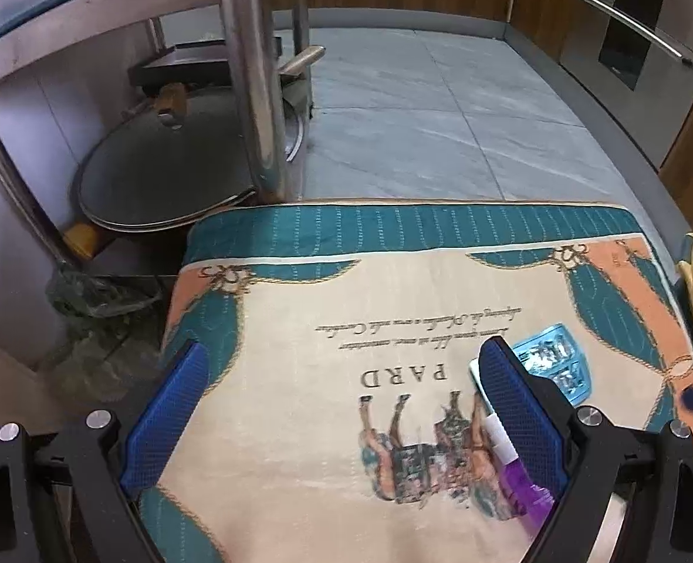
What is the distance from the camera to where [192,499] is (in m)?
0.197

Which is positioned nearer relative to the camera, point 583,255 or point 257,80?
point 257,80

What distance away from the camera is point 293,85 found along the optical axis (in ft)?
2.365

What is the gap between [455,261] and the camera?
30.9cm

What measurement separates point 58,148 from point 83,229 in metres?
0.208

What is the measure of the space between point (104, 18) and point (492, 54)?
4.760ft

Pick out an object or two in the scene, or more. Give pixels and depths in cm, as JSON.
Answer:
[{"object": "bottle", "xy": [513, 473], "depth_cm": 19.6}, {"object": "cloth", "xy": [287, 320], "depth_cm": 27.7}]

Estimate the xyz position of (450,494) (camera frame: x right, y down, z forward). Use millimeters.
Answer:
(69, 144, 205)

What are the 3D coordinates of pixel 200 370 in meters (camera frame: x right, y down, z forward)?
(-0.046, 0.029, 0.106)

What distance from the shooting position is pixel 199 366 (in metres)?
0.105

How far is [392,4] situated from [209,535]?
166.8cm

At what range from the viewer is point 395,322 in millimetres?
278

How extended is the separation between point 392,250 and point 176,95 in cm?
32.8

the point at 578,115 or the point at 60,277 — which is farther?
the point at 578,115

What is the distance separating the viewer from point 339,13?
3.970ft

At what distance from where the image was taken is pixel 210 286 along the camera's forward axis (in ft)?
0.953

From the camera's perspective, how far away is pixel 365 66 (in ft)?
3.379

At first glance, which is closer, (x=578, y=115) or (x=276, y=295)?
(x=276, y=295)
